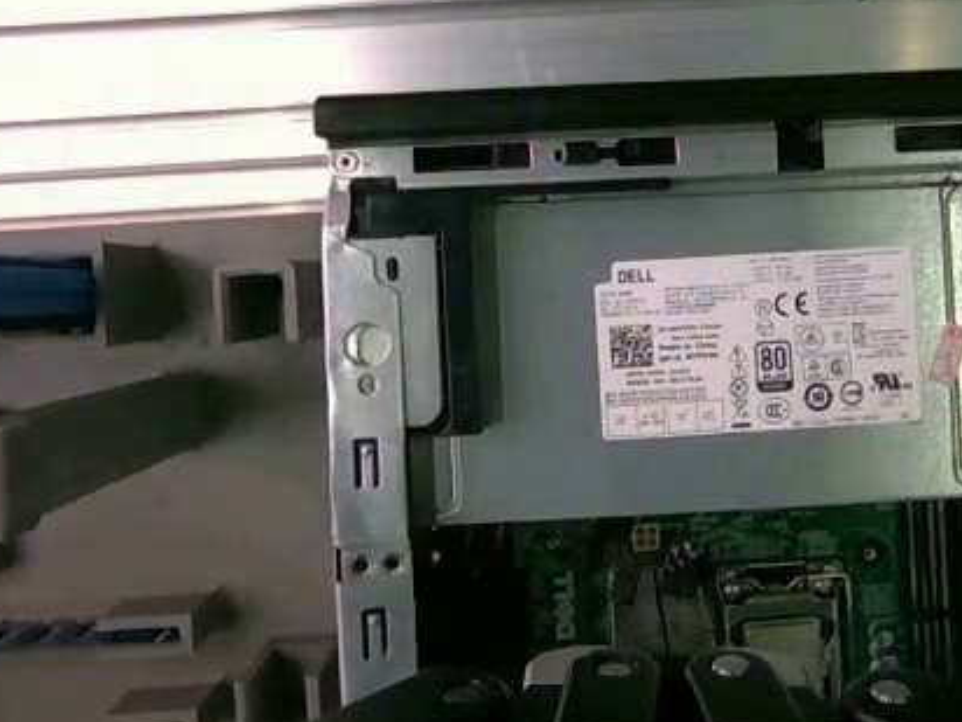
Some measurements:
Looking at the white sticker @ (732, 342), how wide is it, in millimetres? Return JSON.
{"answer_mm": 43}
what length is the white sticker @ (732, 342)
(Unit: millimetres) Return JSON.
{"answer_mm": 76}
